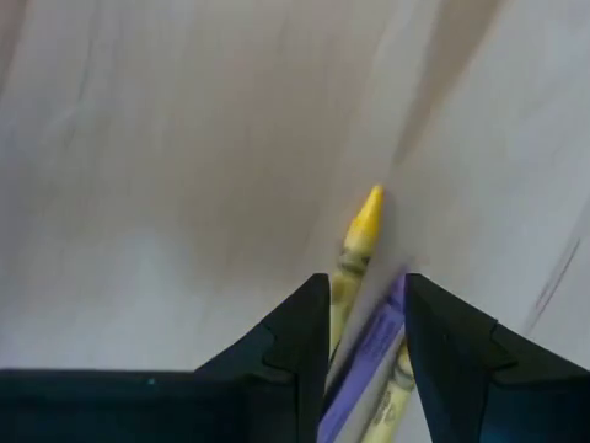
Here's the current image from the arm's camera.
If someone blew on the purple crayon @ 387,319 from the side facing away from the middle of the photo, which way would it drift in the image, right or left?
Left
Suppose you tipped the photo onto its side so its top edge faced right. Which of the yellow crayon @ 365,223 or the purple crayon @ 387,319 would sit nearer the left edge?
The purple crayon
